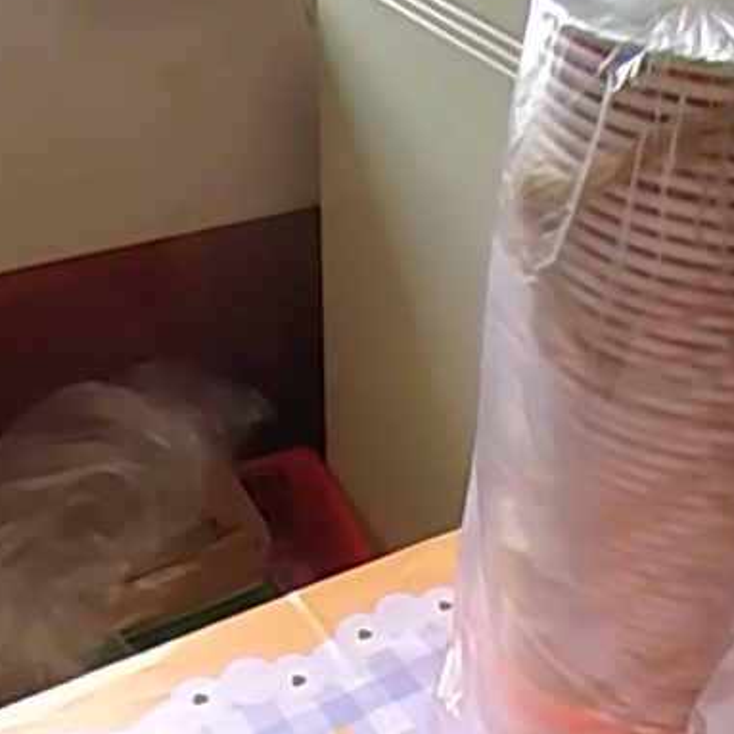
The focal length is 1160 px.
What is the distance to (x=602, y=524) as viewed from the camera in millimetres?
478

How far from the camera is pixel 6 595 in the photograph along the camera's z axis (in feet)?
3.12

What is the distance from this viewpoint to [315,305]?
1.25 meters

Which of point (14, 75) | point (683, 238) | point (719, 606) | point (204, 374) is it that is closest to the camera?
point (683, 238)

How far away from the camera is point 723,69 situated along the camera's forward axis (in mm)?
374

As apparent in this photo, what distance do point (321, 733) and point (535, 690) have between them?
0.19m

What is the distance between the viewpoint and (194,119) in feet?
3.89

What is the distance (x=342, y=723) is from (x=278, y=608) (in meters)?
0.10

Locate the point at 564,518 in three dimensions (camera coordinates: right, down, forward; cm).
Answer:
(8.4, 6.4, 48.9)

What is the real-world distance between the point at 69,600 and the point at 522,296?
63.7 centimetres

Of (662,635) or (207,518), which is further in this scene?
(207,518)

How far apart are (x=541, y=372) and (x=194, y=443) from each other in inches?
28.11

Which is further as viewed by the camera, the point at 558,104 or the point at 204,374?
the point at 204,374

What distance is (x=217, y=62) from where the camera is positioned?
44.72 inches

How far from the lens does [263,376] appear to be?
1.23m

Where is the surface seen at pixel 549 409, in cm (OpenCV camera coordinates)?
(7.3, 1.7, 46.2)

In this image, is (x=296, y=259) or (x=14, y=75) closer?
(x=14, y=75)

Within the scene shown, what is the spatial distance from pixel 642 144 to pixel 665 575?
0.19m

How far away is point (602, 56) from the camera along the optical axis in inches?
15.66

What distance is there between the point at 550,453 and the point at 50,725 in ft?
1.24

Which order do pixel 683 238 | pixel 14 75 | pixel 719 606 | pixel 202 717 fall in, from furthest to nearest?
1. pixel 14 75
2. pixel 202 717
3. pixel 719 606
4. pixel 683 238

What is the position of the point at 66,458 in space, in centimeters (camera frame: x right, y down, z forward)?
(-25.9, 7.9, 102.5)

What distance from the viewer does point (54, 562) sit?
3.511 ft
